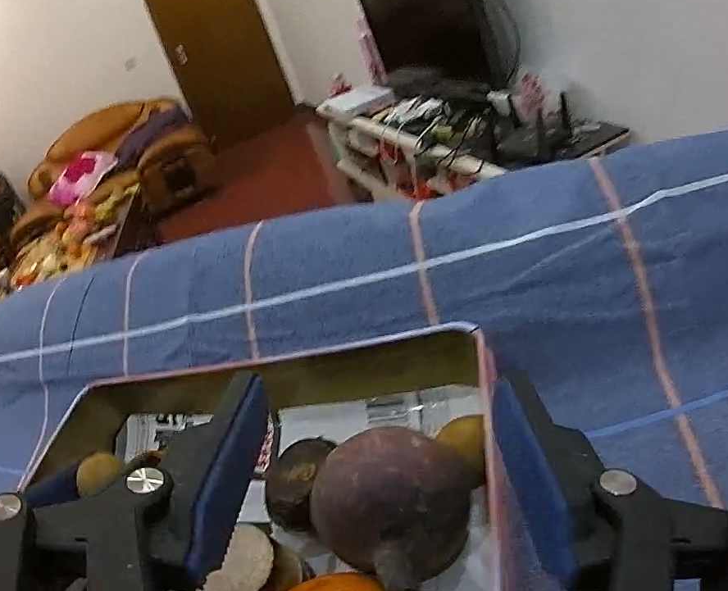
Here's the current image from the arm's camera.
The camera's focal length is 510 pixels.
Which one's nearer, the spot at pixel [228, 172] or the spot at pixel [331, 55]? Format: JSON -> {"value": "spot at pixel [331, 55]"}
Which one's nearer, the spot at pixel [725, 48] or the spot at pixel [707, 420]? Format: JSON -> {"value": "spot at pixel [707, 420]"}
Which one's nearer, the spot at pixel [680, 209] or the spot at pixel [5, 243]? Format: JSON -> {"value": "spot at pixel [680, 209]"}
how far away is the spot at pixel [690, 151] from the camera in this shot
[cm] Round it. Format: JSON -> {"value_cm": 19}
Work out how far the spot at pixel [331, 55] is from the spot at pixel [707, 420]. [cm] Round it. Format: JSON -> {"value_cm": 322}
